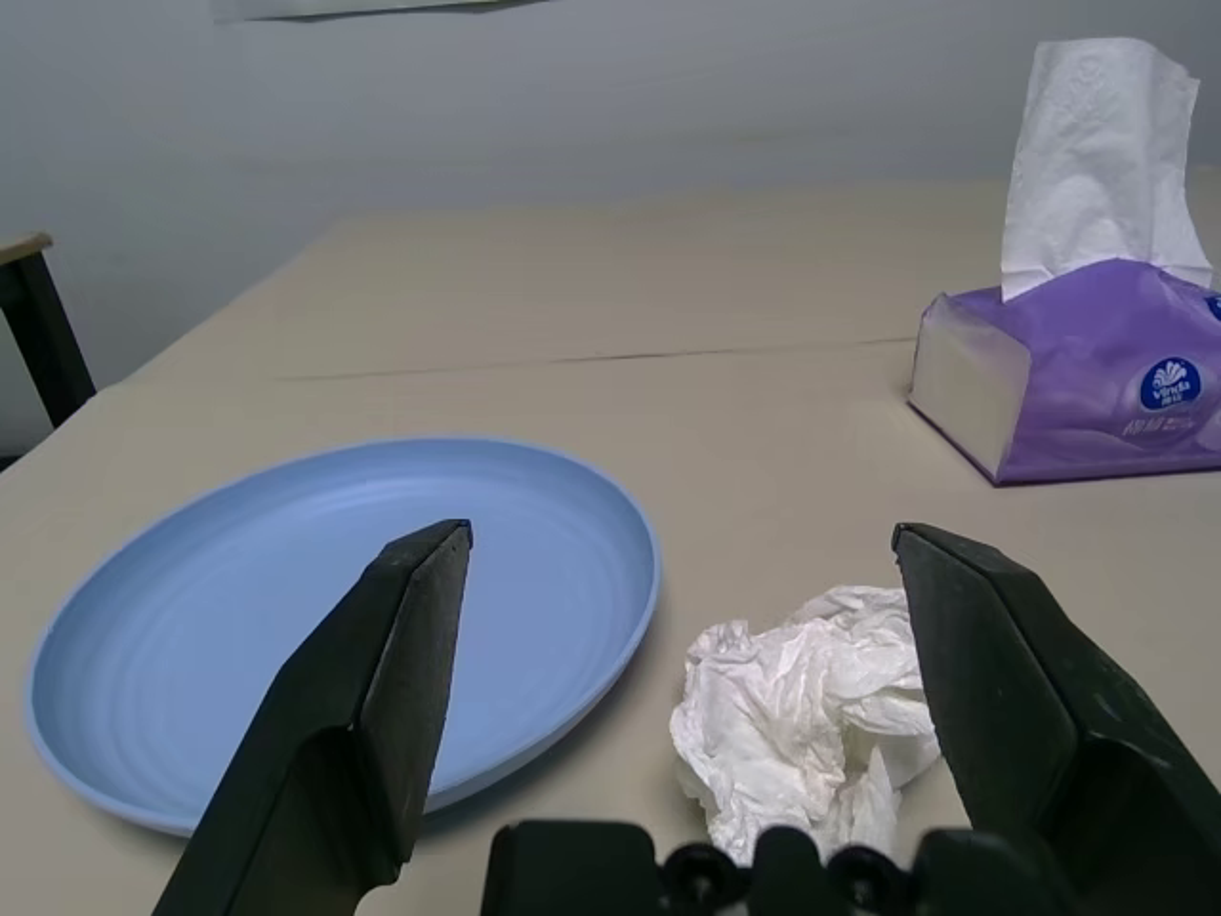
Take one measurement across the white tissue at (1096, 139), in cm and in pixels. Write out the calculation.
True size ≈ 8.8 cm
Edges: (1089, 41), (1105, 258)
Apparent size = sqrt((1105 - 1089)^2 + (258 - 41)^2) = 218 px
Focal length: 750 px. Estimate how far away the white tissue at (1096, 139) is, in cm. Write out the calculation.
Distance = focal length * true size / apparent size = 750 * 8.8 / 218 = 30.3 cm
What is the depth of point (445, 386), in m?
0.462
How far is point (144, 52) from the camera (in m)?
1.267
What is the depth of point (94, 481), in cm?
37.4
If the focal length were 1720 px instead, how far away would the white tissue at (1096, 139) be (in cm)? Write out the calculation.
Distance = focal length * true size / apparent size = 1720 * 8.8 / 218 = 69.4 cm
